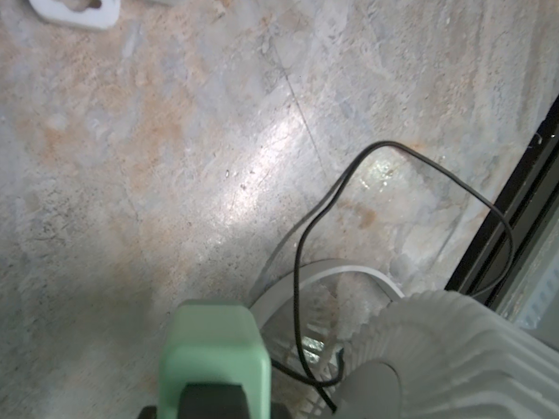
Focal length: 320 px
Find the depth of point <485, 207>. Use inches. About 10.0 in
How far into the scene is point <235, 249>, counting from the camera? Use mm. About 144 mm
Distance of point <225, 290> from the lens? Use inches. About 5.7 in
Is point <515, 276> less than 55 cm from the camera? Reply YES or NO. YES
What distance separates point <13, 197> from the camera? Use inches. About 3.6 in
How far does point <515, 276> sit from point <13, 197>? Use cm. About 30.9 cm
